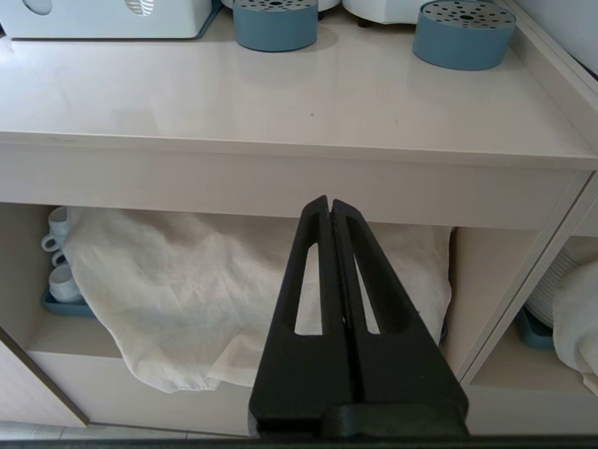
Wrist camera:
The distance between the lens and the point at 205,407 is 34.5 in.
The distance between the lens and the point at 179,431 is 38.7 in.
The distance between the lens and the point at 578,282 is 25.5 in.
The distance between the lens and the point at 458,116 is 16.8 in.
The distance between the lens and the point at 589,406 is 29.0 in.
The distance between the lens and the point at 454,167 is 15.5 in.
